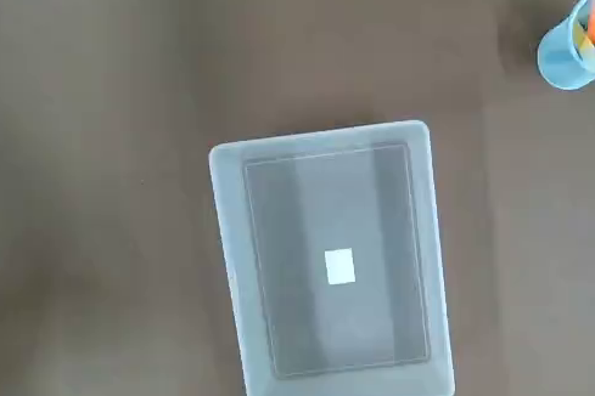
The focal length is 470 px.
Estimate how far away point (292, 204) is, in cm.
61.7
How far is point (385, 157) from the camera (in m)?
0.61
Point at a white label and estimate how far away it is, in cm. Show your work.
Pixel: (338, 260)
Edge pixels: (337, 249), (342, 283)
Size in pixels = sqrt((342 - 337)**2 + (283 - 249)**2) = 34 px
Actual size ~ 4.6 cm
Depth = focal length * actual size / size in pixels = 470 * 4.6 / 34 = 63.6 cm
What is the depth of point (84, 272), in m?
0.63
